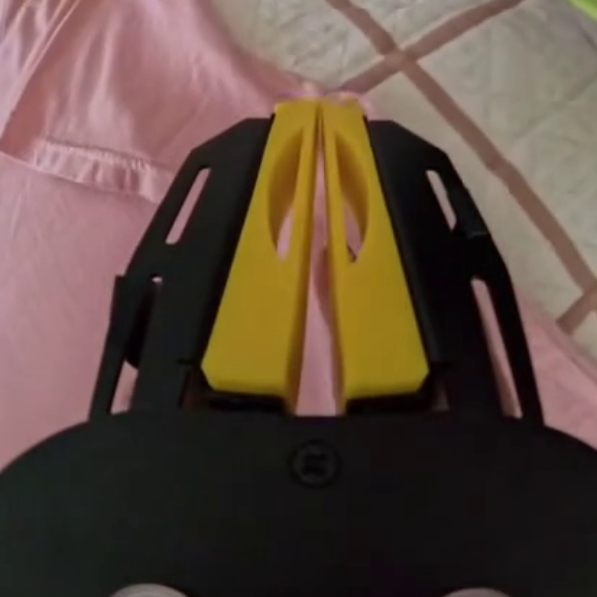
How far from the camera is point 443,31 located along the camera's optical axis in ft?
0.637

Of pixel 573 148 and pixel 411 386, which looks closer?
pixel 411 386

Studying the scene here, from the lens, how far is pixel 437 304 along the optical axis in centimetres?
7.2

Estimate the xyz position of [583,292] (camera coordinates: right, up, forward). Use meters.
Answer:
(0.155, -0.007, 0.192)

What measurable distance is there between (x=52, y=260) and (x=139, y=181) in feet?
0.249

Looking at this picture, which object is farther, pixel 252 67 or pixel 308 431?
pixel 252 67

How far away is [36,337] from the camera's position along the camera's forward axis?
22.4 cm

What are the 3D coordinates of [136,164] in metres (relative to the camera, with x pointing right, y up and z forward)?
(-0.092, 0.070, 0.208)

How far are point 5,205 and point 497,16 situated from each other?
35.0 centimetres

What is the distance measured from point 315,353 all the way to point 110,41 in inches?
9.06

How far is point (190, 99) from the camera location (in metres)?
0.206

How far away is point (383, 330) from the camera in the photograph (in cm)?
7.2

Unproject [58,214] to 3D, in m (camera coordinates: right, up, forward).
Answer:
(-0.147, 0.042, 0.221)

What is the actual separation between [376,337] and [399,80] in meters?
0.185

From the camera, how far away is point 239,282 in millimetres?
77

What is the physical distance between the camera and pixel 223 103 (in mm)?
206

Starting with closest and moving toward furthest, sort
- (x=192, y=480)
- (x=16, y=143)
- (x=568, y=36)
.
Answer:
(x=192, y=480)
(x=568, y=36)
(x=16, y=143)

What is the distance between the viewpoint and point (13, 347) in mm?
228

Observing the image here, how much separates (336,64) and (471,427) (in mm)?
210

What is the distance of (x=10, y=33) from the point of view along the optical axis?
22.5cm

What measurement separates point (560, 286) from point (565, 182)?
0.059 meters

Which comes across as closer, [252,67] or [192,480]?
[192,480]

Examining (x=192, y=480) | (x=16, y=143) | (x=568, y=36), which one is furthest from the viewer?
(x=16, y=143)
